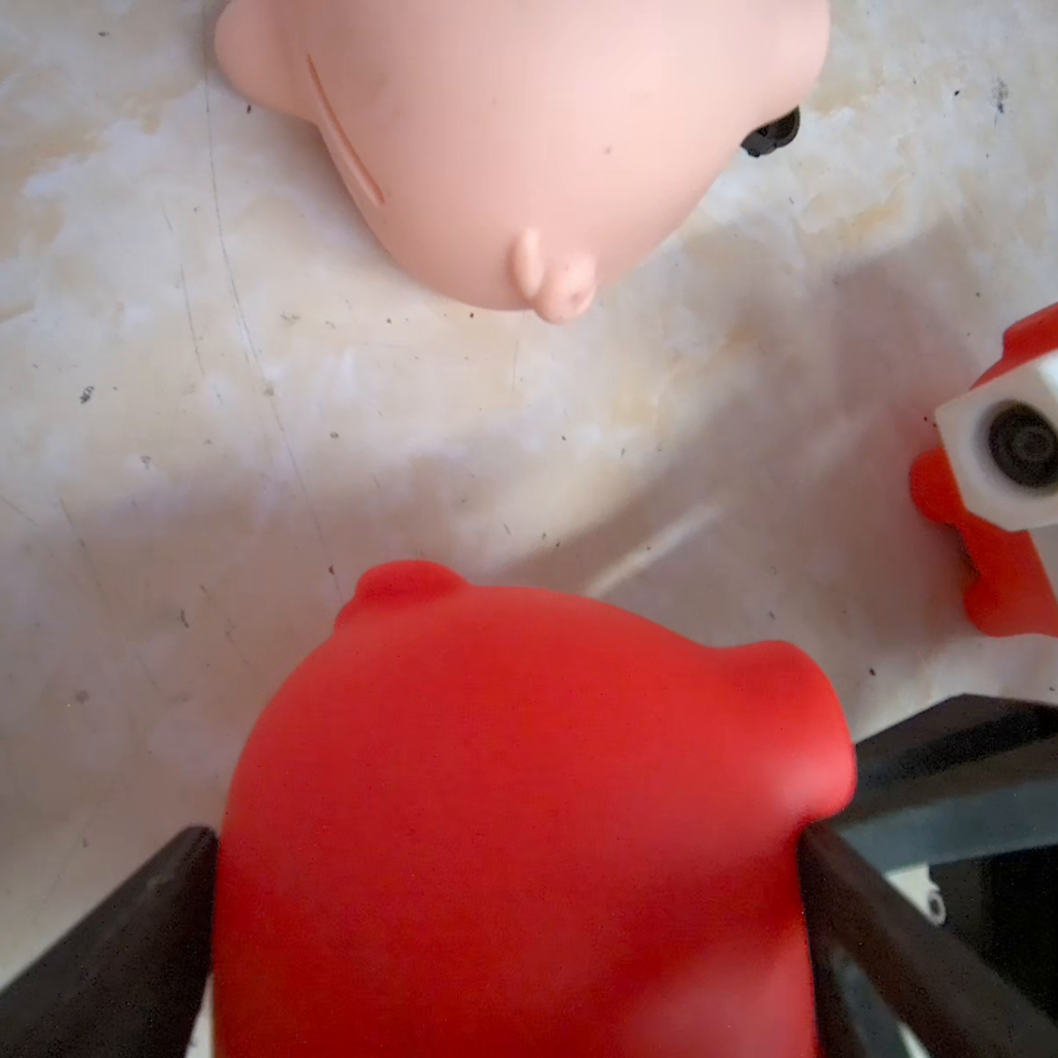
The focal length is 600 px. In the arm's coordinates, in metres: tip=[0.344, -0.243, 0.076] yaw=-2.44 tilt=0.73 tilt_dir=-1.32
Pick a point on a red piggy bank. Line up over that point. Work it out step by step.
Red piggy bank: at (530, 787)
Going straight down, the gripper lands at: (500, 860)
Gap right in the picture ≈ -0.004 m
Gap up in the picture ≈ 0.015 m
Picture right, in the arm's axes = (cos(yaw), sin(yaw)) = (cos(-2.44), sin(-2.44)) = (-0.764, -0.645)
Picture up, in the arm's axes = (-sin(yaw), cos(yaw)) = (0.645, -0.764)
Move = gap right · picture right + gap up · picture up = -0.004 · (-0.764, -0.645) + 0.015 · (0.645, -0.764) = (0.013, -0.009) m
Target = tip + move = (0.344, -0.243) + (0.013, -0.009) = (0.357, -0.252) m
Distance to move = √(0.013² + (-0.009)²) = 0.016 m
Lined up before moving (within 0.02 m)? 0.016 < 0.02, so yes
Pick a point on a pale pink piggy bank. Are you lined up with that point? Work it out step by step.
Pale pink piggy bank: at (530, 130)
Going straight down, the gripper lands at: (500, 860)
Gap right in the picture ≈ 0.003 m
Gap up in the picture ≈ 0.118 m
Picture right, in the arm's axes = (cos(yaw), sin(yaw)) = (cos(-2.44), sin(-2.44)) = (-0.764, -0.645)
Picture up, in the arm's axes = (-sin(yaw), cos(yaw)) = (0.645, -0.764)
Move = gap right · picture right + gap up · picture up = 0.003 · (-0.764, -0.645) + 0.118 · (0.645, -0.764) = (0.074, -0.092) m
Target = tip + move = (0.344, -0.243) + (0.074, -0.092) = (0.418, -0.335) m
Distance to move = √(0.074² + (-0.092)²) = 0.118 m
Lined up (within 0.02 m)? 0.118 ≥ 0.02, so no
